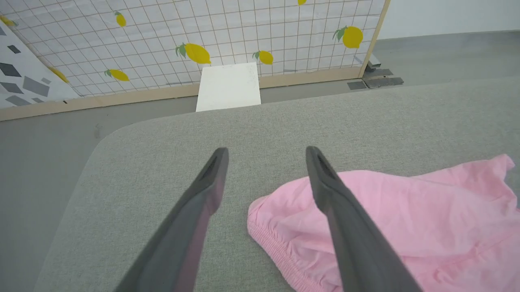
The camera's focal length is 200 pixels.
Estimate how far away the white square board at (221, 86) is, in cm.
73.0
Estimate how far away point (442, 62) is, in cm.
93.9
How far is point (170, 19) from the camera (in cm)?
63.7
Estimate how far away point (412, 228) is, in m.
0.175
